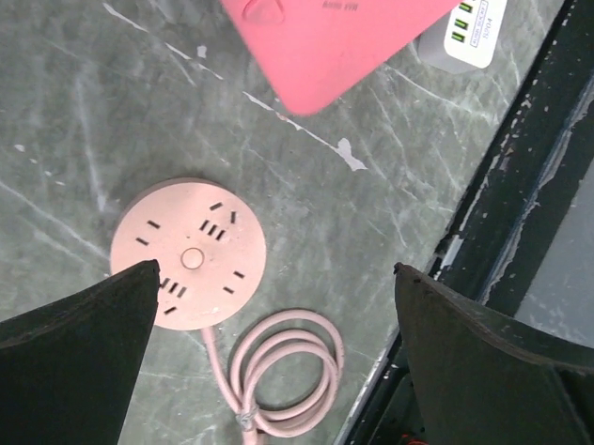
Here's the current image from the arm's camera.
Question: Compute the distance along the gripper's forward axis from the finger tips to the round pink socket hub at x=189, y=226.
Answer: Close to 8.1 centimeters.

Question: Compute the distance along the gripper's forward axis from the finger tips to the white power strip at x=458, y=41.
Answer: Close to 21.8 centimeters.

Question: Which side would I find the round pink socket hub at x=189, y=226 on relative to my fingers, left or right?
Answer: That's left.

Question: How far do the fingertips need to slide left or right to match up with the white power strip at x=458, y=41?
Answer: Looks like 12.9 centimeters right.

